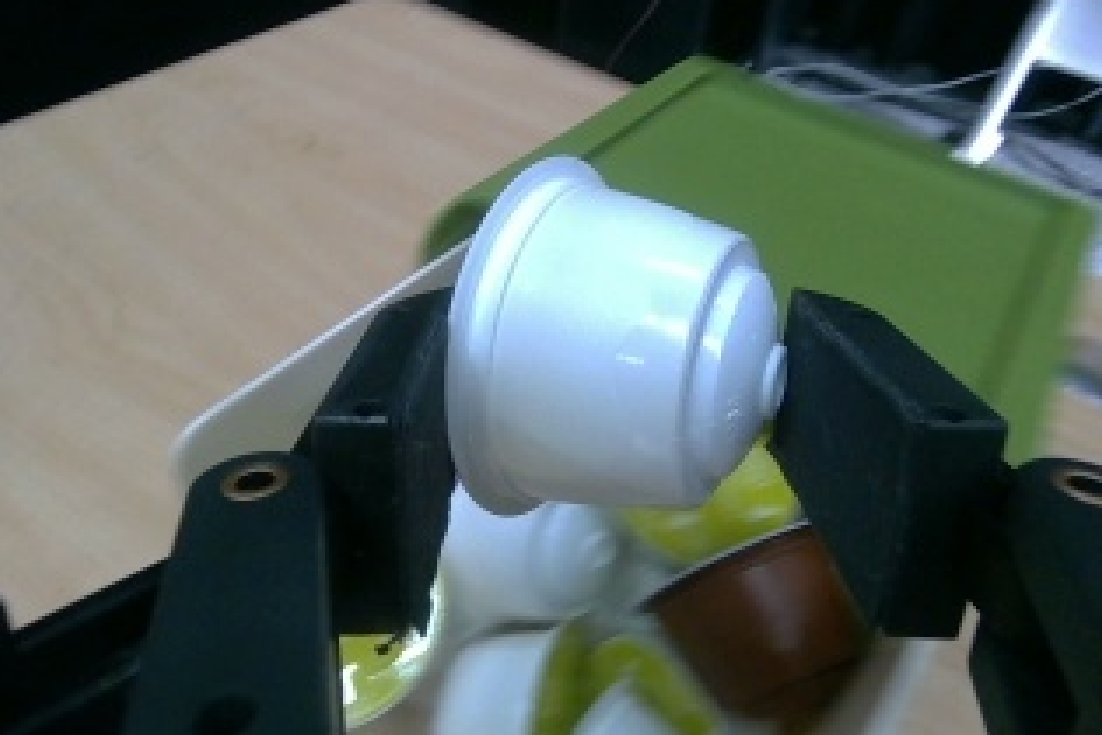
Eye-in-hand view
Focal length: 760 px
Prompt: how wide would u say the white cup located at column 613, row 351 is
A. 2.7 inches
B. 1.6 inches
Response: B

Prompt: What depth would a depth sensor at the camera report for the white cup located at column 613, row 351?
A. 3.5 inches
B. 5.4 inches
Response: A

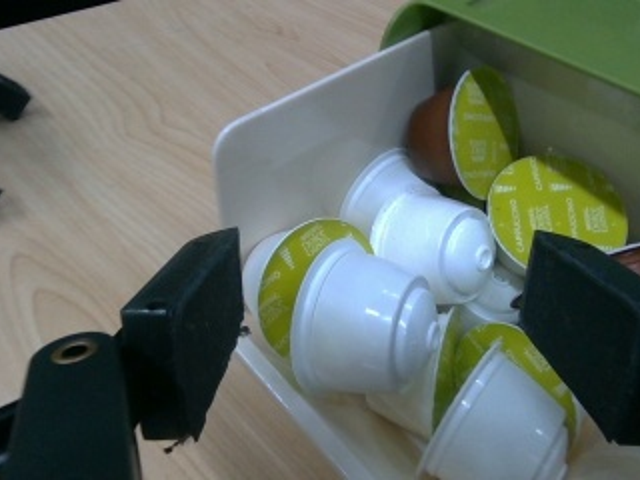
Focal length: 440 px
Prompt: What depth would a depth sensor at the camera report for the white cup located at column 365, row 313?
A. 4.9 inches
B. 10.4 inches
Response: A

